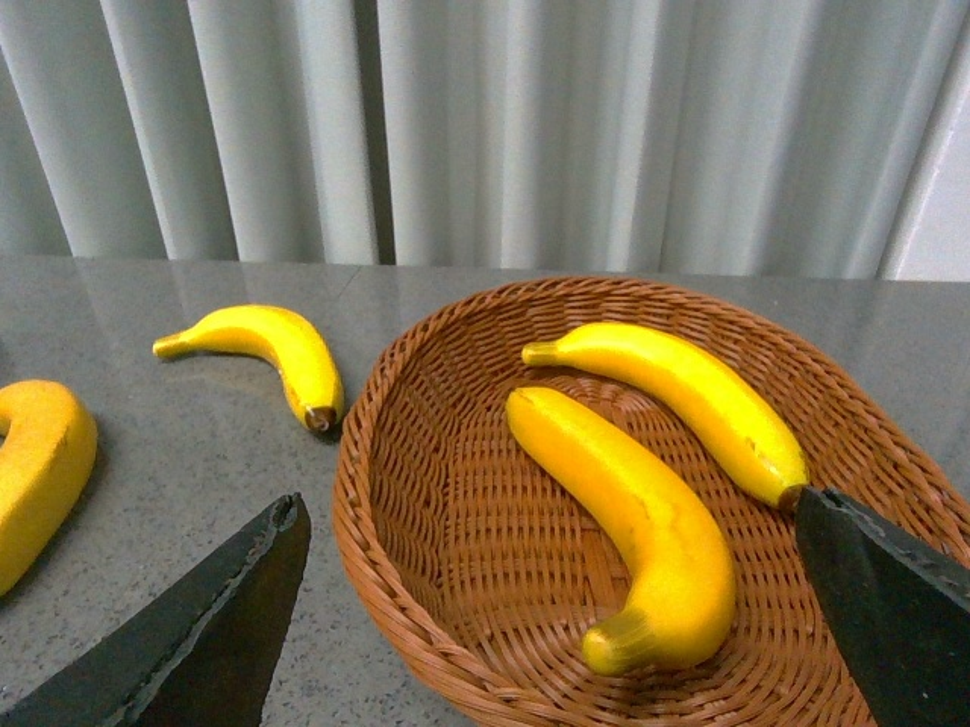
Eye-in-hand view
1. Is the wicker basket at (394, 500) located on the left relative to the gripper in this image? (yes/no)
yes
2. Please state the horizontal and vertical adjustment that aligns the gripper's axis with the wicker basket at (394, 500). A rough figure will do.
left: 5 cm; down: 11 cm
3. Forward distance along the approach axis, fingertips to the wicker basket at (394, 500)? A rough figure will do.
13 cm
